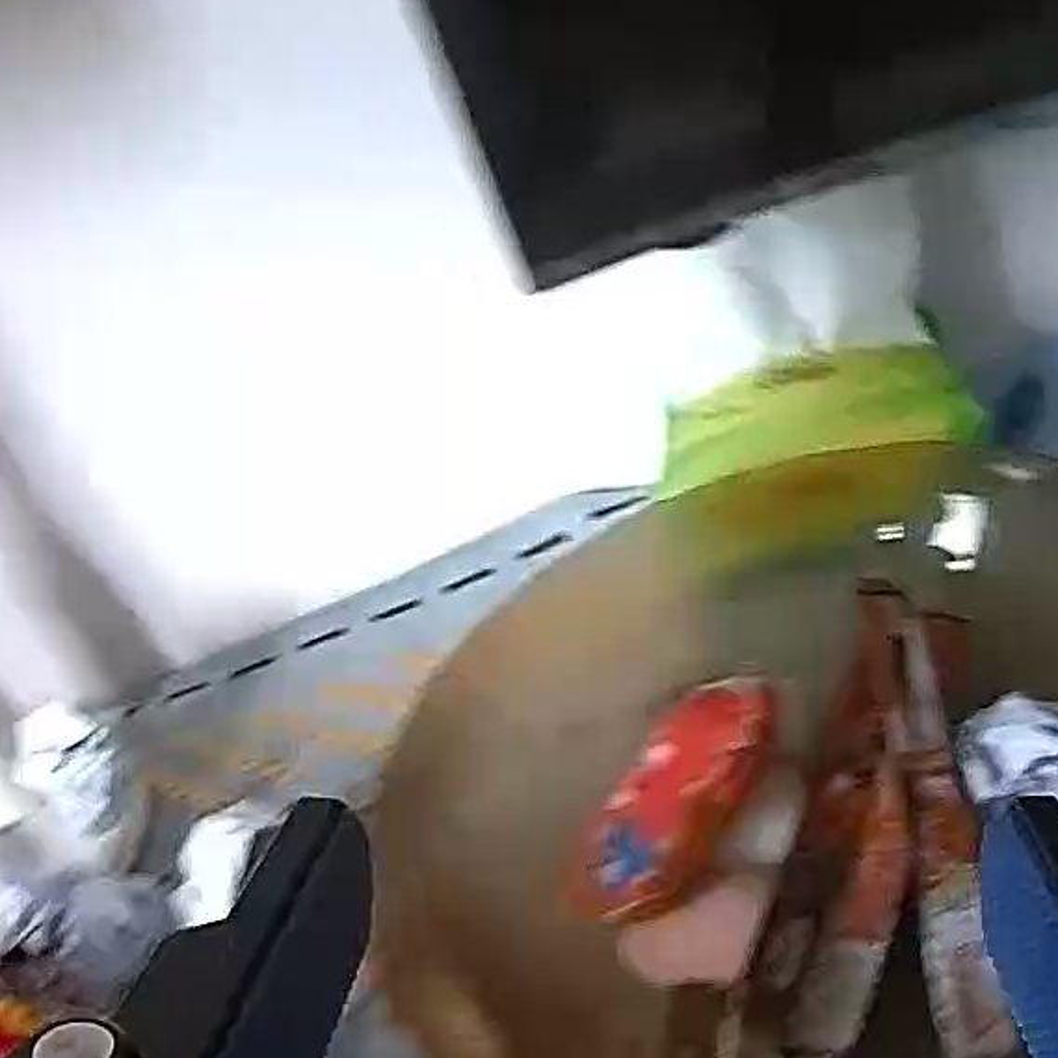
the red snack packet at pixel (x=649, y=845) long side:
8.2 centimetres
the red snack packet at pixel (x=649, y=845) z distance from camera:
31.7 centimetres
